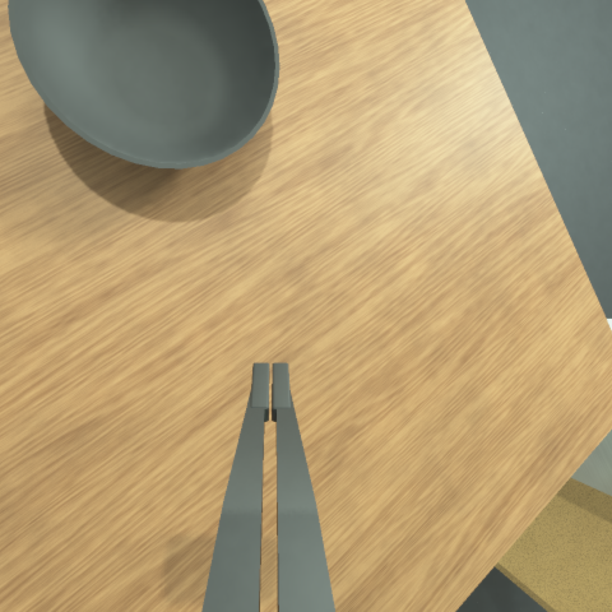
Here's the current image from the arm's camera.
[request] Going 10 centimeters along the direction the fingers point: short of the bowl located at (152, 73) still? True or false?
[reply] True
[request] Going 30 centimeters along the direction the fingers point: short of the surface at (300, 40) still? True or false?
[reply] False
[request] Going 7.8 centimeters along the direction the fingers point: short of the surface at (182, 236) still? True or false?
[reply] True
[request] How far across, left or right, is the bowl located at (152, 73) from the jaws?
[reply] Left 8.1 centimeters
